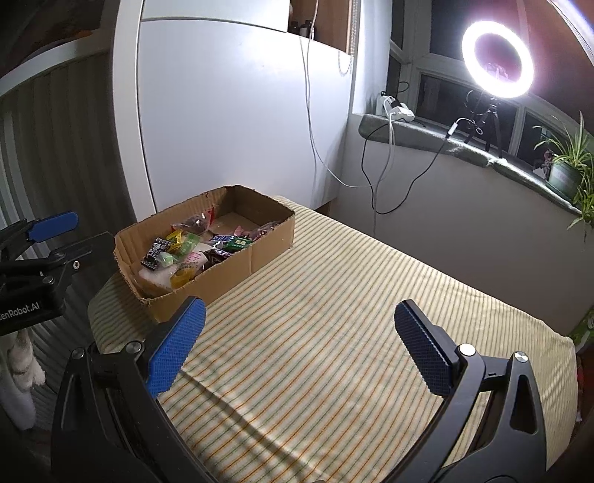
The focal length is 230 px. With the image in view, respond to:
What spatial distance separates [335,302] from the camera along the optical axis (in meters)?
0.292

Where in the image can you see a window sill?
(427,138)

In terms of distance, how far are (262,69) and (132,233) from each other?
38.5cm

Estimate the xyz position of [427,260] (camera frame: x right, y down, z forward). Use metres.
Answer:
(0.436, 0.087, 0.684)

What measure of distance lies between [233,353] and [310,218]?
0.304 metres

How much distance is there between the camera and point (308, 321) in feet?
0.878

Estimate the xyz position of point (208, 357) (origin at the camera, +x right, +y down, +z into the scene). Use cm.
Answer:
(-9.8, 13.5, 21.0)

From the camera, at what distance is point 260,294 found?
0.296 meters

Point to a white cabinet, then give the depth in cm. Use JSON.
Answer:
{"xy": [230, 112], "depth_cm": 36.7}

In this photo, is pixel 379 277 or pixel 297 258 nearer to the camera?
pixel 379 277

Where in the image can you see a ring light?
[498, 60]

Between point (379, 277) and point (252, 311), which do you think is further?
point (379, 277)

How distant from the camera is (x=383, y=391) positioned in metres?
0.189

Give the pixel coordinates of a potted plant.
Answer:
[564, 171]

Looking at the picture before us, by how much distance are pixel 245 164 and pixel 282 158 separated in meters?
0.116

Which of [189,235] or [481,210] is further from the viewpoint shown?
[481,210]

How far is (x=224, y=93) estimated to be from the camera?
0.336 metres

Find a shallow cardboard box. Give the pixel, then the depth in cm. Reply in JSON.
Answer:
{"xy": [256, 253], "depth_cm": 30.3}

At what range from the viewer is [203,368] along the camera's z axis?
19.9cm

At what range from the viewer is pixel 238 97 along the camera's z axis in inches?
14.26

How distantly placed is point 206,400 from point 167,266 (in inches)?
6.86

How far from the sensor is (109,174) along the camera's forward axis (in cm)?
32.3
